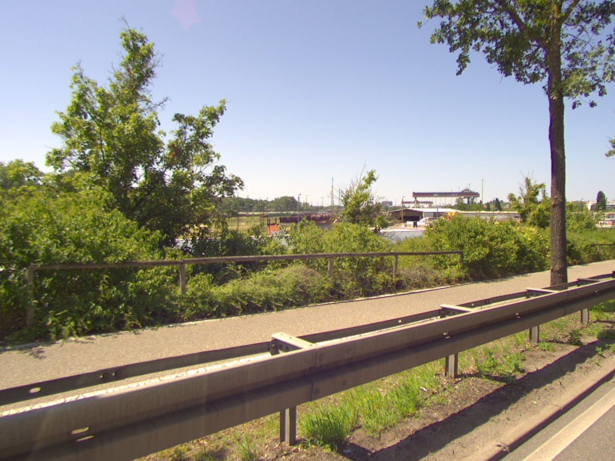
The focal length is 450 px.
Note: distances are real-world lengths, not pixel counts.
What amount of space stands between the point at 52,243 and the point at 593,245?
22251 mm

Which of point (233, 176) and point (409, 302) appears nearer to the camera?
point (409, 302)

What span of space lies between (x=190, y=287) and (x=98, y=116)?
3.65 meters

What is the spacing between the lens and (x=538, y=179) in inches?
962

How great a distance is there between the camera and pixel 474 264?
12.7 m

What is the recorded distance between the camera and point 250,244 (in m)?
8.97

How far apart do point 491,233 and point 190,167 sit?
8.67 meters

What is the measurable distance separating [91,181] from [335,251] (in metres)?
4.78

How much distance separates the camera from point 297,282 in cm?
773

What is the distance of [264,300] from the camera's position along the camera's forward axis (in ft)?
23.4

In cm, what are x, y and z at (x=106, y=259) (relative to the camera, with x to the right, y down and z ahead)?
(-258, 36, 570)

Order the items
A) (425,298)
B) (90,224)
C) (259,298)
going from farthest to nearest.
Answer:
1. (425,298)
2. (259,298)
3. (90,224)

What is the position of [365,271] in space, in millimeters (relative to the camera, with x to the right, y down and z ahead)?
(1195, 825, 9282)

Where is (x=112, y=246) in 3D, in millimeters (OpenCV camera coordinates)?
(-2631, 206, 5998)

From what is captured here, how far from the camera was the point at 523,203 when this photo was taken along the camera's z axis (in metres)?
24.8

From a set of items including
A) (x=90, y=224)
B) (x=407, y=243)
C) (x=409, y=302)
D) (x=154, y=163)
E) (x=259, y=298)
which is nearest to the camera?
(x=90, y=224)

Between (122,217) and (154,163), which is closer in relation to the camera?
(122,217)

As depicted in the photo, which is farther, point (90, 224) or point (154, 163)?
point (154, 163)

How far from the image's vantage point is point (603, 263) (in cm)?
1899

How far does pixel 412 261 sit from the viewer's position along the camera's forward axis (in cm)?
1122

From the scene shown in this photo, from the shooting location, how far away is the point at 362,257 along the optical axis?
30.8ft

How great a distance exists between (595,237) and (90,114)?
74.3 feet

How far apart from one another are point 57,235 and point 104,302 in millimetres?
998
